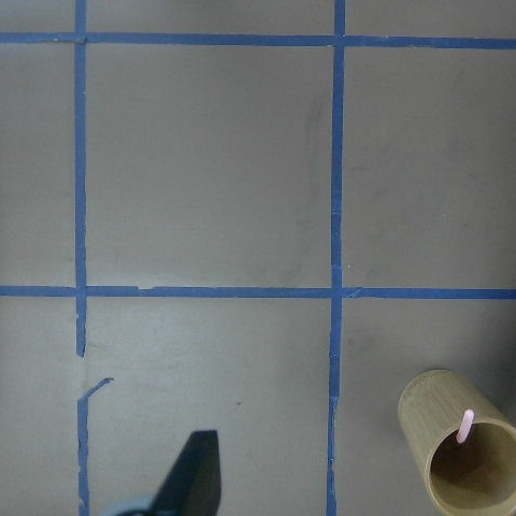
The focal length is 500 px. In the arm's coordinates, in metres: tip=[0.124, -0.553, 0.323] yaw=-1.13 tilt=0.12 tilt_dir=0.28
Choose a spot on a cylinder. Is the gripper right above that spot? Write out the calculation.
Cylinder: pixel (473, 477)
Where the gripper would land: (339, 320)
Gap right in the image ≈ 0.110 m
Gap up in the image ≈ -0.132 m
Image right, in the arm's axes = (cos(yaw), sin(yaw)) = (cos(-1.13), sin(-1.13)) = (0.427, -0.904)
Image up, in the arm's axes = (-sin(yaw), cos(yaw)) = (0.904, 0.427)
Move = gap right × image right + gap up × image up = 0.110 × (0.427, -0.904) + (-0.132) × (0.904, 0.427) = (-0.072, -0.156) m
Target = tip + move = (0.124, -0.553) + (-0.072, -0.156) = (0.052, -0.709) m
Length of the move = √((-0.072)² + (-0.156)²) = 0.172 m
Lined up (within 0.02 m)? 0.172 ≥ 0.02, so no
